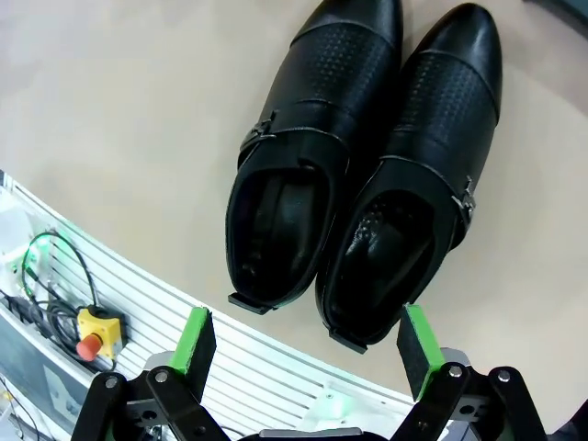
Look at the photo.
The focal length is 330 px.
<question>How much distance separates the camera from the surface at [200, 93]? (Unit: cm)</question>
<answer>The surface at [200, 93] sits about 27.9 cm away.</answer>
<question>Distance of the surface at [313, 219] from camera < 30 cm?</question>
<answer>yep</answer>
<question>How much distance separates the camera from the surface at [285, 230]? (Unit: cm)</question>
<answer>Estimated at 20.2 cm.</answer>
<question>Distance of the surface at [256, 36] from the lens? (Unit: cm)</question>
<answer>Its depth is about 25.7 cm.</answer>
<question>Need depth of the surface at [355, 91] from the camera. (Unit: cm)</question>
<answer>Around 18.6 cm.</answer>
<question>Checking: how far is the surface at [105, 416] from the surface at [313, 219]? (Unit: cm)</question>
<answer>14.8 cm</answer>
